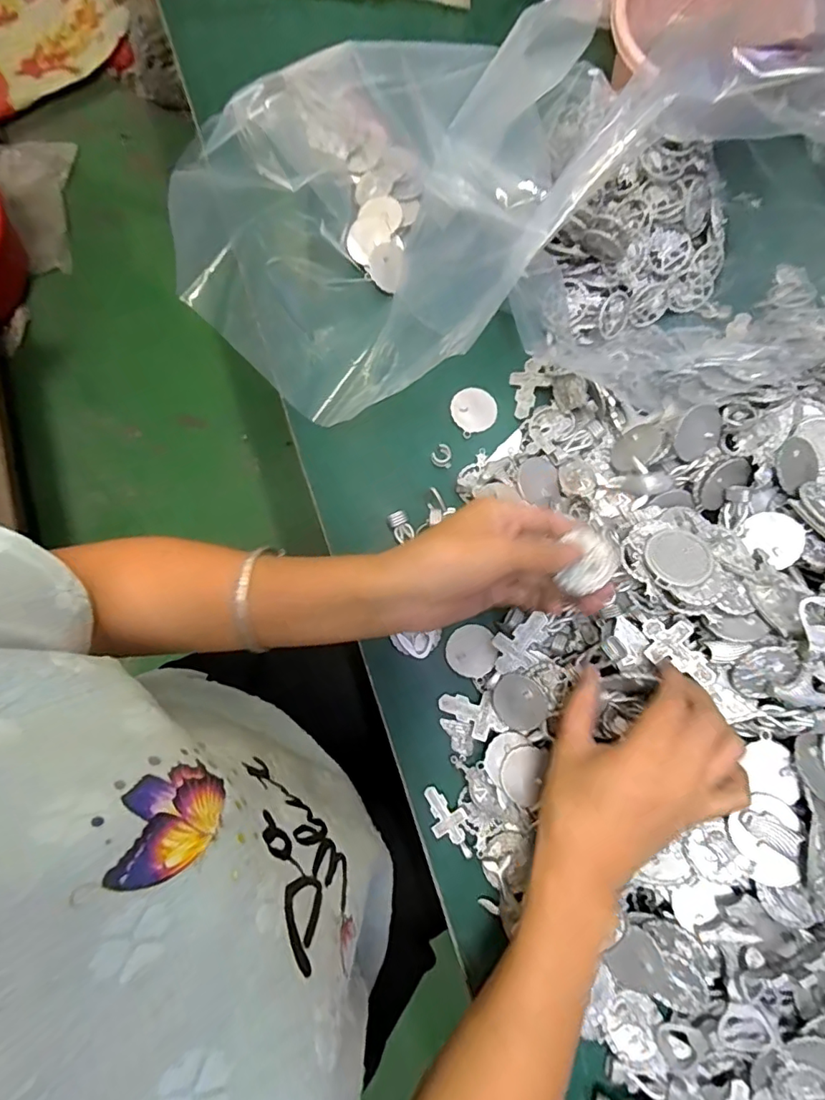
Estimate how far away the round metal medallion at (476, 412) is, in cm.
42.0
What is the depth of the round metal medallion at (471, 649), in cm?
37.4
